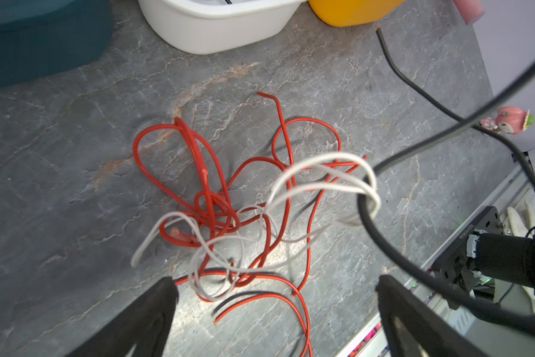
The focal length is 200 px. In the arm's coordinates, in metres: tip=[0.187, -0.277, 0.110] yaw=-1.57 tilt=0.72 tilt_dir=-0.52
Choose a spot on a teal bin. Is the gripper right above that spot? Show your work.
Teal bin: pixel (43, 35)
Spot straight below the gripper: (226, 250)
Gap right in the image ≈ -0.113 m
Gap up in the image ≈ 0.122 m
Image right, in the arm's axes = (cos(yaw), sin(yaw)) = (cos(-1.57), sin(-1.57)) = (0.001, -1.000)
Image up, in the arm's axes = (-sin(yaw), cos(yaw)) = (1.000, 0.001)
Move = gap right × image right + gap up × image up = -0.113 × (0.001, -1.000) + 0.122 × (1.000, 0.001) = (0.122, 0.113) m
New position = tip + move = (0.187, -0.277) + (0.122, 0.113) = (0.309, -0.164) m
Length of the move = √(0.122² + 0.113²) = 0.166 m
Lined up (within 0.02 m)? 0.166 ≥ 0.02, so no
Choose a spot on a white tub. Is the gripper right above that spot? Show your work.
White tub: pixel (203, 27)
Spot straight below the gripper: (226, 250)
Gap right in the image ≈ -0.032 m
Gap up in the image ≈ 0.154 m
Image right, in the arm's axes = (cos(yaw), sin(yaw)) = (cos(-1.57), sin(-1.57)) = (0.001, -1.000)
Image up, in the arm's axes = (-sin(yaw), cos(yaw)) = (1.000, 0.001)
Move = gap right × image right + gap up × image up = -0.032 × (0.001, -1.000) + 0.154 × (1.000, 0.001) = (0.154, 0.032) m
New position = tip + move = (0.187, -0.277) + (0.154, 0.032) = (0.341, -0.245) m
Length of the move = √(0.154² + 0.032²) = 0.157 m
Lined up (within 0.02 m)? 0.157 ≥ 0.02, so no
